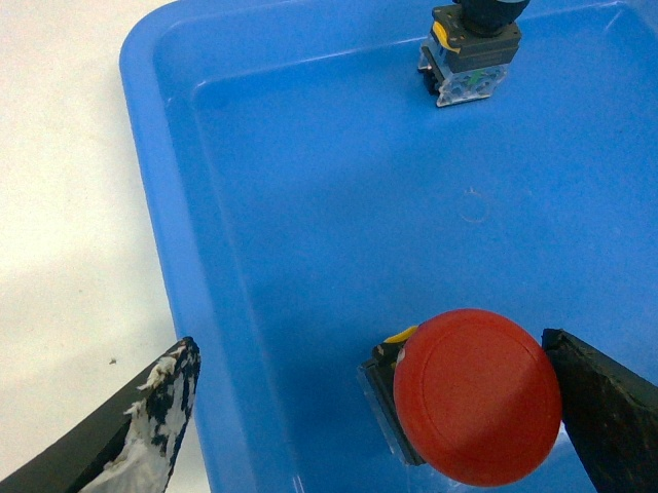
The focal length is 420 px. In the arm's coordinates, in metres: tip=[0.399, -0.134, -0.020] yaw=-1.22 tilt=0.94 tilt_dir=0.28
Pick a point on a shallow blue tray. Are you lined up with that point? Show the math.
Shallow blue tray: pixel (308, 205)
Going straight down, the gripper lands at: (350, 383)
Error right in the image ~ -0.016 m
Error up in the image ~ 0.076 m
Image right, in the arm's axes = (cos(yaw), sin(yaw)) = (cos(-1.22), sin(-1.22)) = (0.344, -0.939)
Image up, in the arm's axes = (-sin(yaw), cos(yaw)) = (0.939, 0.344)
Move = error right * image right + error up * image up = -0.016 * (0.344, -0.939) + 0.076 * (0.939, 0.344) = (0.066, 0.041) m
Goal = tip + move = (0.399, -0.134) + (0.066, 0.041) = (0.465, -0.093) m
Distance to move = sqrt(0.066**2 + 0.041**2) = 0.078 m
Lined up (within 0.02 m)? 0.078 >= 0.02, so no
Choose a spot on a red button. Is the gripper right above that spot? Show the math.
Red button: pixel (478, 395)
Going straight down, the gripper lands at: (350, 383)
Error right in the image ~ 0.021 m
Error up in the image ~ -0.012 m
Image right, in the arm's axes = (cos(yaw), sin(yaw)) = (cos(-1.22), sin(-1.22)) = (0.344, -0.939)
Image up, in the arm's axes = (-sin(yaw), cos(yaw)) = (0.939, 0.344)
Move = error right * image right + error up * image up = 0.021 * (0.344, -0.939) + (-0.012) * (0.939, 0.344) = (-0.004, -0.024) m
Goal = tip + move = (0.399, -0.134) + (-0.004, -0.024) = (0.395, -0.158) m
Distance to move = sqrt((-0.004)**2 + (-0.024)**2) = 0.024 m
Lined up (within 0.02 m)? 0.024 >= 0.02, so no
